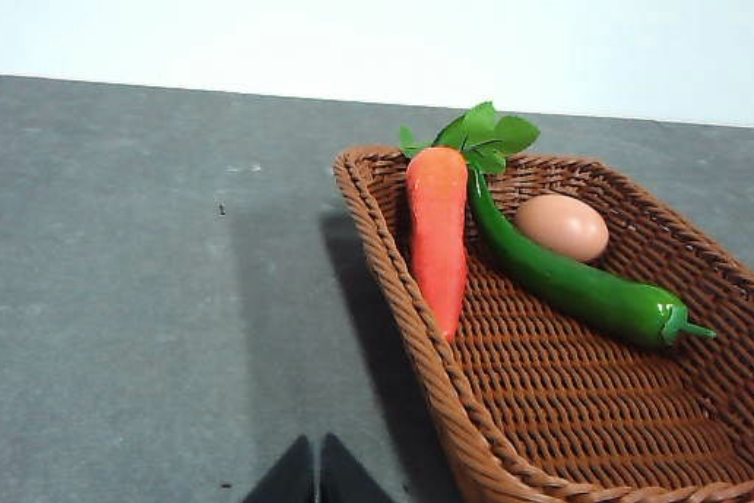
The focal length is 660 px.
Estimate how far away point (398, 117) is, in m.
0.72
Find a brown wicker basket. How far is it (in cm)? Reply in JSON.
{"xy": [596, 449], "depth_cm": 29.6}
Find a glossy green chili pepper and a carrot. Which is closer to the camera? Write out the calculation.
Glossy green chili pepper: at (639, 313), depth ≈ 34.4 cm
Carrot: at (439, 167), depth ≈ 38.5 cm
Compare the depths: 34.4 < 38.5
Answer: glossy green chili pepper
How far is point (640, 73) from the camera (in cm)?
78.0
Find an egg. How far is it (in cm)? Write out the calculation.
Location: (558, 222)
Edge pixels: (523, 204), (606, 245)
Apparent size = √((606 - 523)² + (245 - 204)²) = 93 px
Actual size ≈ 5.7 cm
Depth = focal length × actual size / apparent size = 660 × 5.7 / 93 = 40.5 cm
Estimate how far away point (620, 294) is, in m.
0.35
